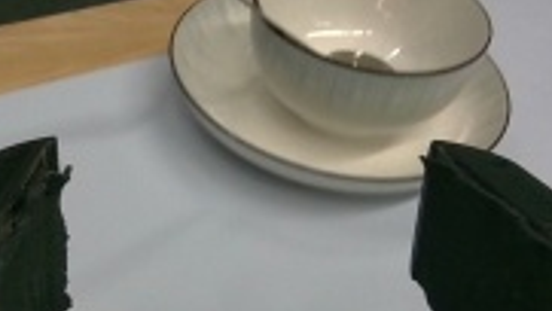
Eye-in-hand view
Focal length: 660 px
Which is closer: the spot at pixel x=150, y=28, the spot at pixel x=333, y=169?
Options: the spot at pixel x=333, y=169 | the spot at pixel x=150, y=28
the spot at pixel x=333, y=169
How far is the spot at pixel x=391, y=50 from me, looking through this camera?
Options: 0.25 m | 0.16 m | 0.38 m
0.38 m
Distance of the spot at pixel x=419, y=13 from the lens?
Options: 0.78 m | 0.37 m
0.37 m
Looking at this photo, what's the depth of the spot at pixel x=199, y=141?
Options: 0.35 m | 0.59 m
0.35 m
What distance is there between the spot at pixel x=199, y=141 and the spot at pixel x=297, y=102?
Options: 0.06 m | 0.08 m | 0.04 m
0.06 m
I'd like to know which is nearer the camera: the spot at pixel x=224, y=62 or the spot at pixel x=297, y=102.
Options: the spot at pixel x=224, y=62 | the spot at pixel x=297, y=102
the spot at pixel x=297, y=102
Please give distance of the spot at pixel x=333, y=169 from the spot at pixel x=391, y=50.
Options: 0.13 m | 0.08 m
0.08 m
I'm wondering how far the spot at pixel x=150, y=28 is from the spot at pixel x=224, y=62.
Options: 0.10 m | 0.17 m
0.10 m
